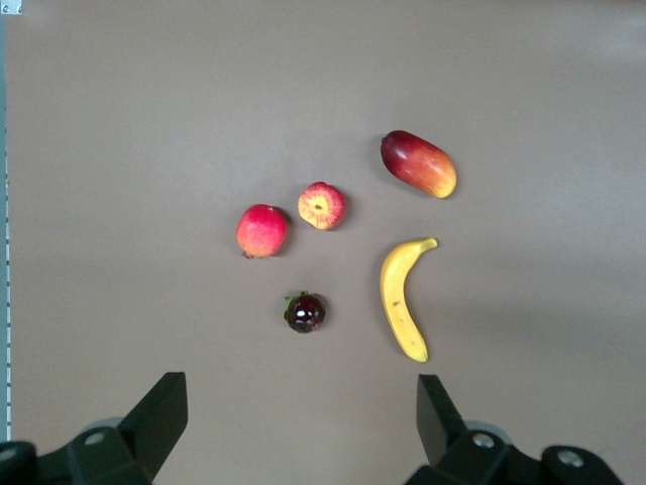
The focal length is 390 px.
Which of the two, the point at column 465, row 173 or the point at column 432, row 463, is further from the camera?
the point at column 465, row 173
Which of the two, the point at column 239, row 150 or the point at column 55, row 396, is further from the camera?
the point at column 55, row 396
Which of the two, the point at column 191, row 439 or the point at column 518, row 38, is further from the camera?
the point at column 191, row 439
Q: distance between the point at column 518, row 38 and the point at column 55, row 396?
992 mm
